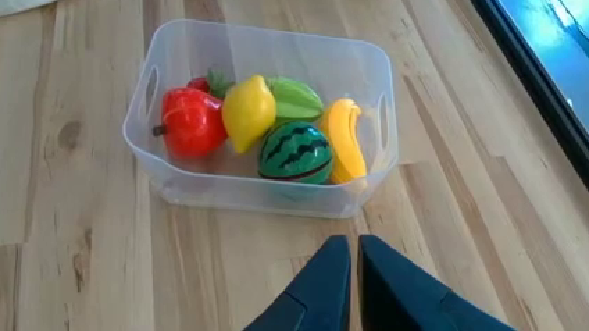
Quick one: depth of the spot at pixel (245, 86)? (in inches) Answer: 14.6
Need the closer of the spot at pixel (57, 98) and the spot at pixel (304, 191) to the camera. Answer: spot at pixel (304, 191)
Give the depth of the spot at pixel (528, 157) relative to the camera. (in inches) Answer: 17.7
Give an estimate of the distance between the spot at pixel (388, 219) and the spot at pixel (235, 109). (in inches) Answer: 6.3
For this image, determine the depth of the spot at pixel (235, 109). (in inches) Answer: 14.5
